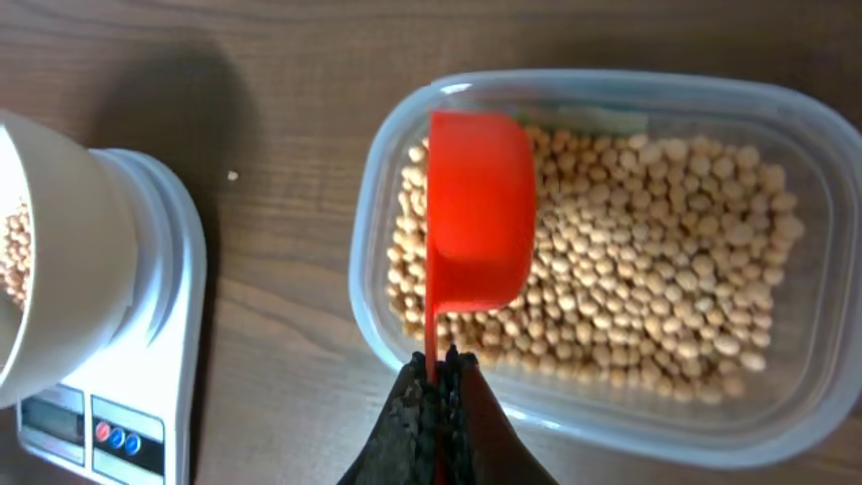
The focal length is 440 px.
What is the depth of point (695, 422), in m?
0.139
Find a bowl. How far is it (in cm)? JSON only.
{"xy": [756, 430], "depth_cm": 12.7}
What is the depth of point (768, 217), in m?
0.146
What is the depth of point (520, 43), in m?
0.224
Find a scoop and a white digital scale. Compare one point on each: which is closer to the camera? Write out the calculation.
Scoop: at (480, 156), depth ≈ 10.6 cm
White digital scale: at (103, 425), depth ≈ 28.3 cm
Depths: 10.6 < 28.3
Closer: scoop
